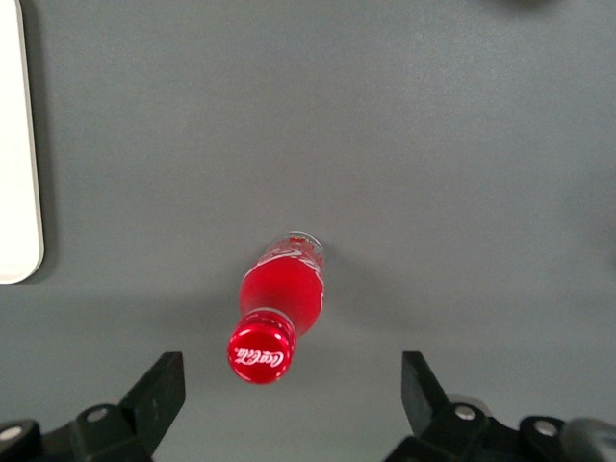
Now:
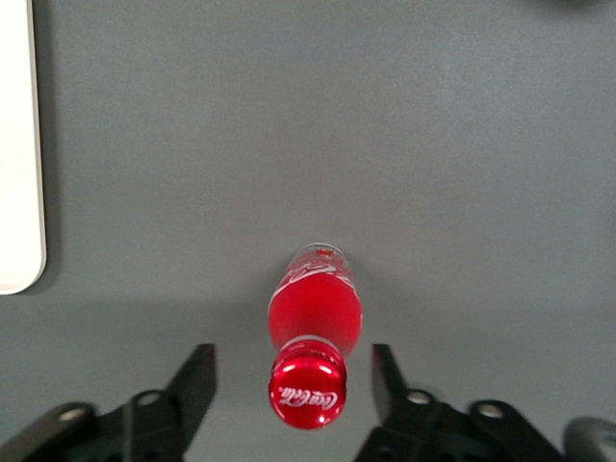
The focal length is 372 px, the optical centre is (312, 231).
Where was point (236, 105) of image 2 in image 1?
[215, 104]
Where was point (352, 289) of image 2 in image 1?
[315, 271]
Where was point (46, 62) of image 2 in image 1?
[37, 67]
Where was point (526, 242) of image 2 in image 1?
[487, 227]
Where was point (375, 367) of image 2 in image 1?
on the gripper
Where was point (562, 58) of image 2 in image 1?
[517, 55]
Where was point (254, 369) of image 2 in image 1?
hidden
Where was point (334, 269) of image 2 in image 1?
[300, 254]
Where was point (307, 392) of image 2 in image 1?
[258, 352]
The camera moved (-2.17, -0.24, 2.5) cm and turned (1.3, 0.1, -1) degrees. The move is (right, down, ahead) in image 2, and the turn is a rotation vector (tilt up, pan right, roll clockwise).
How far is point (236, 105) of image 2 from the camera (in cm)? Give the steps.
In image 1: (215, 104)
Lens distortion: small
With the camera's turn undone = (215, 104) rotated by (-1.3, -0.1, 1) degrees = (217, 112)
Disparity in x = 217 - 236 = -19 px
Pixels from centre = 217 - 312 = -95 px
Depth = (focal length * move right - pixels from centre * move ahead) / disparity = (372 * (-2.17) - (-95) * 2.5) / (-19) = (-807.24 - (-237.5)) / (-19) = -569.74 / (-19) = 30.0 cm
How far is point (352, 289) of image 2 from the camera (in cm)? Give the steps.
In image 1: (315, 271)
Lens distortion: small
With the camera's turn undone = (315, 271) rotated by (-1.3, -0.1, 1) degrees = (314, 280)
Disparity in x = 314 - 352 = -38 px
Pixels from centre = 314 - 312 = 2 px
Depth = (focal length * move right - pixels from centre * move ahead) / disparity = (372 * (-2.17) - 2 * 2.5) / (-38) = (-807.24 - 5) / (-38) = -812.24 / (-38) = 21.4 cm
